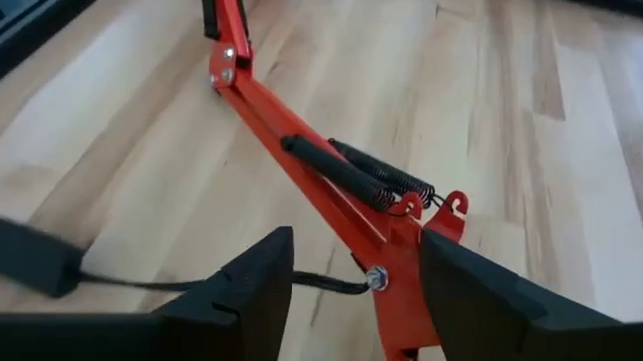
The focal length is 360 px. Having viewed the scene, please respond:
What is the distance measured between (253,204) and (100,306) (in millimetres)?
98

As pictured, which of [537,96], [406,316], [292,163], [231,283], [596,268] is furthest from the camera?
[537,96]

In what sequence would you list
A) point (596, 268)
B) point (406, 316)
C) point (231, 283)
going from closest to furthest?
point (231, 283), point (406, 316), point (596, 268)

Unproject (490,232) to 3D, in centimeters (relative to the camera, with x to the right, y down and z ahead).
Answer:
(11.4, 3.5, 23.6)

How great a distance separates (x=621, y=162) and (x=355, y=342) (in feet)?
0.88

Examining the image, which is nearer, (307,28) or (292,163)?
(292,163)

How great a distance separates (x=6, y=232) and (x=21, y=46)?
0.16 meters

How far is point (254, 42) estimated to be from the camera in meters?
0.31

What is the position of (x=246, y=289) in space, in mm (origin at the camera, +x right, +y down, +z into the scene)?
(-14, 20, 66)

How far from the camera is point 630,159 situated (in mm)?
291

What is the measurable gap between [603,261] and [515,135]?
0.11 metres

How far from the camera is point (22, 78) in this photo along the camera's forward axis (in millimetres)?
253

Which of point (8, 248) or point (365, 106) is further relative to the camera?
point (365, 106)

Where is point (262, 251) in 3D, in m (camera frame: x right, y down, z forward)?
(-0.014, 0.017, 0.086)

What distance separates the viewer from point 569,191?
26.4 cm

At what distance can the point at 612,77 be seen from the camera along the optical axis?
0.35 meters

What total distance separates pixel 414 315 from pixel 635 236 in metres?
0.23

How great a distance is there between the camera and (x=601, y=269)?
0.23 m

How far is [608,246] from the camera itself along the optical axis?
0.793ft

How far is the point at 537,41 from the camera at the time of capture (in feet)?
1.23

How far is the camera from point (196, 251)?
0.671 ft

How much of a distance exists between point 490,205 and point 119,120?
267 millimetres

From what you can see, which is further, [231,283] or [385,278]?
[385,278]
